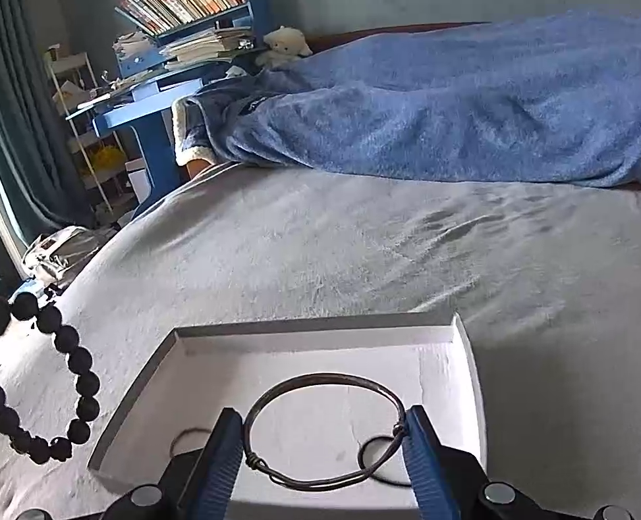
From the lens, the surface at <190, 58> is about 116.0 centimetres away.
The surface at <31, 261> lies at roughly 143.6 centimetres from the camera.
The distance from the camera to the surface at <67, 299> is 58.2 centimetres.
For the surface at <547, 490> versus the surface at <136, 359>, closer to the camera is the surface at <547, 490>.
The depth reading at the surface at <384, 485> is 24.3 centimetres.
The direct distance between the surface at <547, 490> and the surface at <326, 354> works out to 23.3 centimetres.
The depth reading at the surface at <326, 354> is 37.7 centimetres.
